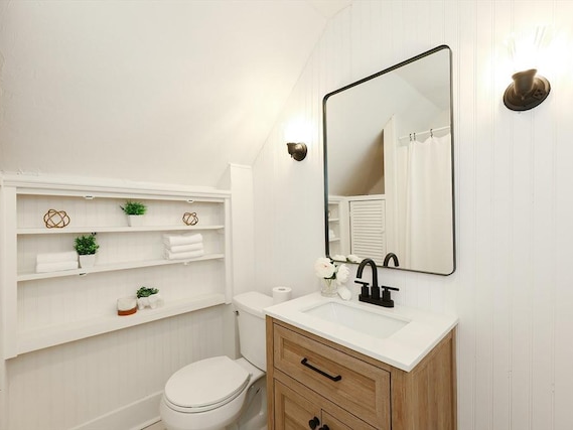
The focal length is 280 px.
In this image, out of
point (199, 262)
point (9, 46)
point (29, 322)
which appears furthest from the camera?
point (199, 262)

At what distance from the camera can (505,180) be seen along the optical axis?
1.11m

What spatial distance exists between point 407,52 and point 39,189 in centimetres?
197

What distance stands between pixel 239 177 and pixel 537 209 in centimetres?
171

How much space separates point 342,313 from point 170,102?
150cm

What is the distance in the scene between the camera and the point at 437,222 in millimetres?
1266

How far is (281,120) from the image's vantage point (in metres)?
1.96

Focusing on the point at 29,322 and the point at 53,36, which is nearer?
the point at 53,36

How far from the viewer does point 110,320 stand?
5.31ft

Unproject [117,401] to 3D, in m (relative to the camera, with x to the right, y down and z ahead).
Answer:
(-1.08, 1.18, 1.71)

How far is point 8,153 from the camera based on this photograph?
134 cm

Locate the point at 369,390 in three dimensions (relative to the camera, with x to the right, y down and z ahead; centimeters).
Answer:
(27, 59, 94)

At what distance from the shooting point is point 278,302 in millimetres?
1672

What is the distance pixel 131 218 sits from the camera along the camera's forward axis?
5.69 ft

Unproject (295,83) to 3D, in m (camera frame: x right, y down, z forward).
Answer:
(0.06, -0.88, 1.85)

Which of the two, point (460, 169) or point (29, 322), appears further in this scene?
point (29, 322)

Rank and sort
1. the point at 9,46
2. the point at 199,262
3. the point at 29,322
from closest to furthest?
the point at 9,46 < the point at 29,322 < the point at 199,262

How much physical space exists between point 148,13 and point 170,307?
167 centimetres

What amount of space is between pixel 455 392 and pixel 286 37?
1.96 m

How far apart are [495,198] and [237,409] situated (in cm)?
153

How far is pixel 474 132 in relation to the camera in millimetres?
1168

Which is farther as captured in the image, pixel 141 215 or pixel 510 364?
pixel 141 215

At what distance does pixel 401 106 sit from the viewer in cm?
136
